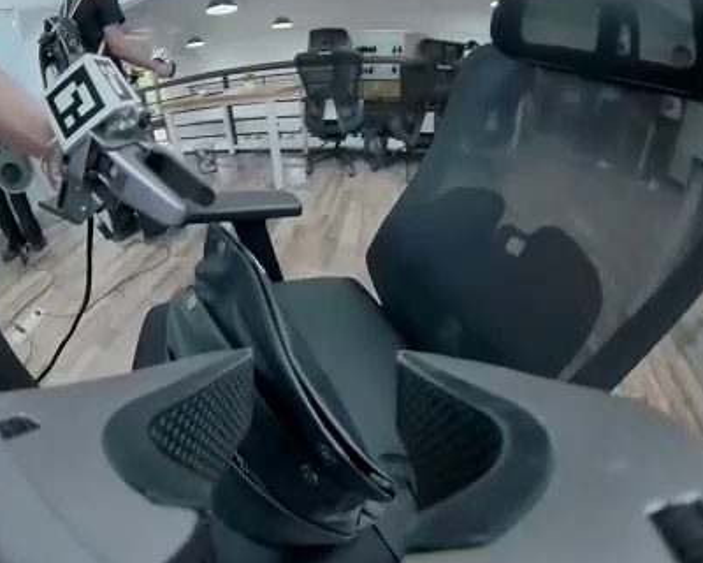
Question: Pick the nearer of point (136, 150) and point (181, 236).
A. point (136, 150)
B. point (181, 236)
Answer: A

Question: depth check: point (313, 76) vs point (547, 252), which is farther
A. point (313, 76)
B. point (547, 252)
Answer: A

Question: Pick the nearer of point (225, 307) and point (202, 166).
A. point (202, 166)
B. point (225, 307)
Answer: B

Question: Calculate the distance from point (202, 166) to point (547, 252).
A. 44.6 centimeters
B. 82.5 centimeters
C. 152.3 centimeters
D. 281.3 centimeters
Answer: D

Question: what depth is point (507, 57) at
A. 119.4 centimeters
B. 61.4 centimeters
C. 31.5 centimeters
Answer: C

